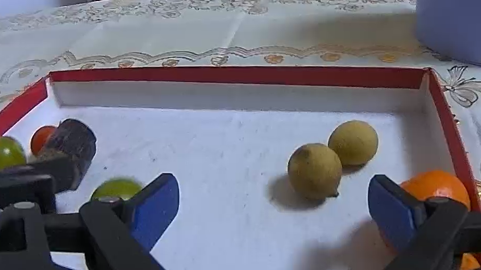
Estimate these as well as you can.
Query: Is the small tan round fruit located at (315,170) too wide for the jaws at an opening of 0.064 m?
Result: No.
Query: Without touching the camera, which way should the small tan round fruit located at (315,170) be moved sideways so that it's centred horizontally in the frame?
Result: left
